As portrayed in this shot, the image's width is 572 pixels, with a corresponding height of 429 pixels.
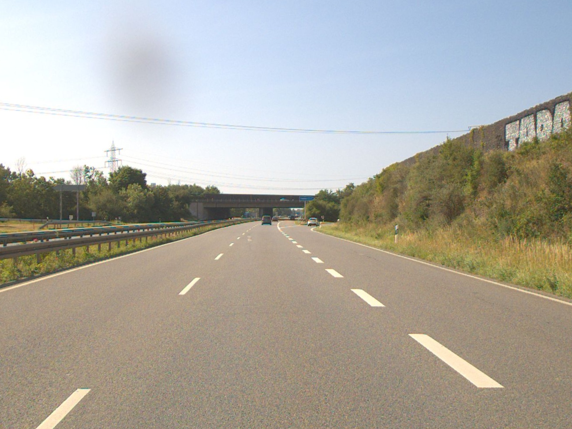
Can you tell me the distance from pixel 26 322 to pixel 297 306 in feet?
14.6

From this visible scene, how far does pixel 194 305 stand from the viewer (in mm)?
12031

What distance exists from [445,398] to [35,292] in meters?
9.90

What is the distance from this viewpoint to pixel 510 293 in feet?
49.1

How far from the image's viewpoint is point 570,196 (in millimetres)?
25085

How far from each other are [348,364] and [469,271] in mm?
14470

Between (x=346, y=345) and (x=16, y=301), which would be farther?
(x=16, y=301)

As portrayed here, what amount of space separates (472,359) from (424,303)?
5.19 metres

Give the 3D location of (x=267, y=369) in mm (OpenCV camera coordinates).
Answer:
(-187, 1479, 7106)

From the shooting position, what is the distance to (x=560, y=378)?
22.5 feet

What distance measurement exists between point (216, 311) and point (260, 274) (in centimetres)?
767

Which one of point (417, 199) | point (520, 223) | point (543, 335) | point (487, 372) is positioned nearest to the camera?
point (487, 372)

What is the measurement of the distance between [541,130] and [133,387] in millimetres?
35913

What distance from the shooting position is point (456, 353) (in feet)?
26.7

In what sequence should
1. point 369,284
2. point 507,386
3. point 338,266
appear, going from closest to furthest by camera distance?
point 507,386
point 369,284
point 338,266

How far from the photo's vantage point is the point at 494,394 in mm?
6206

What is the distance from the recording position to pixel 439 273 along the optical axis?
20.2 meters

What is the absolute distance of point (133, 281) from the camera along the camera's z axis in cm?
1607

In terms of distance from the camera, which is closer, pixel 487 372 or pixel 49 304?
pixel 487 372

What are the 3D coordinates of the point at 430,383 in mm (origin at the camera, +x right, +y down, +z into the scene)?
(1343, 1503, 6661)

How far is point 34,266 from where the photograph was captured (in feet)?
65.3

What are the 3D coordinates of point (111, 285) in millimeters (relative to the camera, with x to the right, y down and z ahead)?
(-3766, 1465, 15299)

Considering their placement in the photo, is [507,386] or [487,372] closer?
[507,386]
